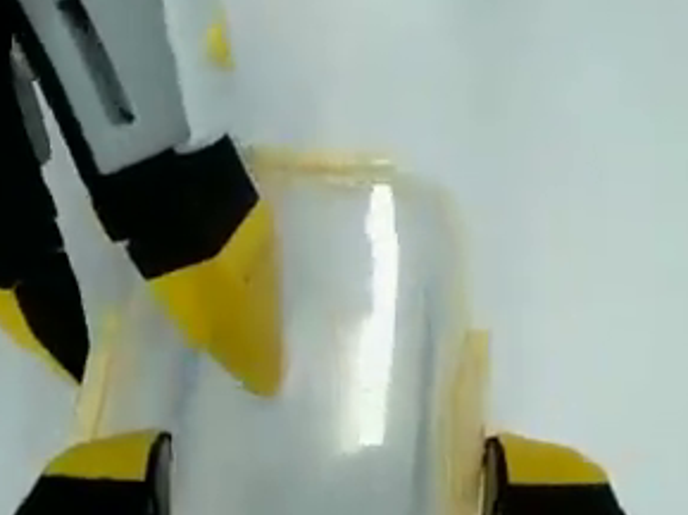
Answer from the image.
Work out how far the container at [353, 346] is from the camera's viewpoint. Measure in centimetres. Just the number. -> 21.6
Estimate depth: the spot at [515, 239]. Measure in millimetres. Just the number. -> 233
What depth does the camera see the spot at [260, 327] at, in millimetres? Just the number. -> 115
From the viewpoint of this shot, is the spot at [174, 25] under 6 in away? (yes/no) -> Yes
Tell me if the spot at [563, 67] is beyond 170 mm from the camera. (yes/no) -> Yes
